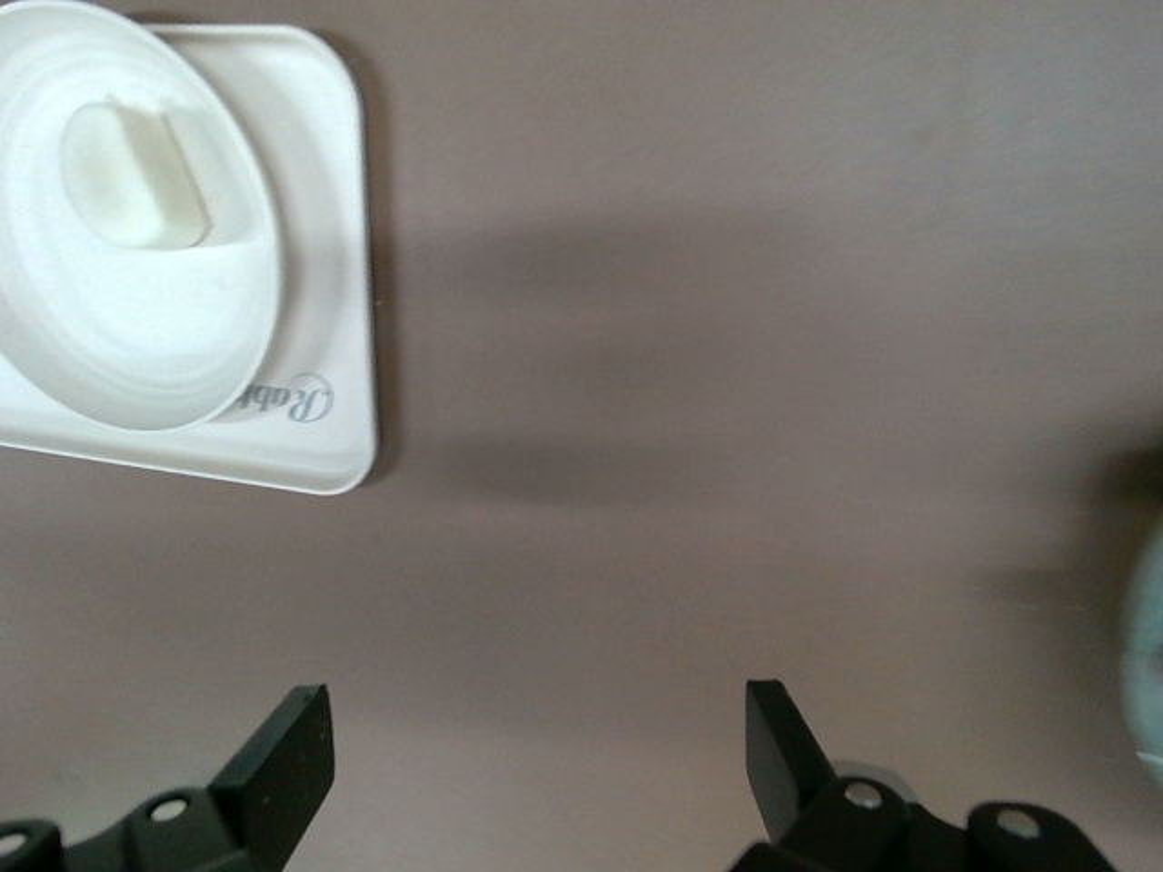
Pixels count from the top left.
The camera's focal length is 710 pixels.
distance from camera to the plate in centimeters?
37.2
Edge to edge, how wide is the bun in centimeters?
5.2
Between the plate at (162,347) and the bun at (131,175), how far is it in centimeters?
9.7
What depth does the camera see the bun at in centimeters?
30.8
